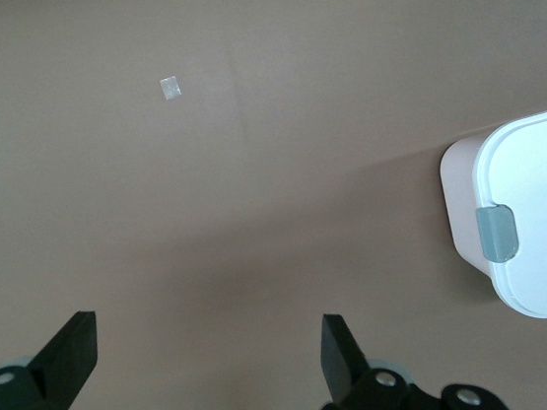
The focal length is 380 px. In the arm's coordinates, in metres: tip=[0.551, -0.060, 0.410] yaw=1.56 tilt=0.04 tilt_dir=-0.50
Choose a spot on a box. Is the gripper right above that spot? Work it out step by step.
Box: at (508, 222)
Spot straight below the gripper: (232, 185)
Error right in the image ≈ 0.315 m
Error up in the image ≈ -0.028 m
Image right, in the arm's axes = (cos(yaw), sin(yaw)) = (cos(1.56), sin(1.56)) = (0.011, 1.000)
Image up, in the arm's axes = (-sin(yaw), cos(yaw)) = (-1.000, 0.011)
Move = error right · image right + error up · image up = 0.315 · (0.011, 1.000) + (-0.028) · (-1.000, 0.011) = (0.031, 0.315) m
New position = tip + move = (0.551, -0.060) + (0.031, 0.315) = (0.582, 0.255) m
Distance to move = √(0.031² + 0.315²) = 0.317 m
Lined up (within 0.02 m)? 0.317 ≥ 0.02, so no
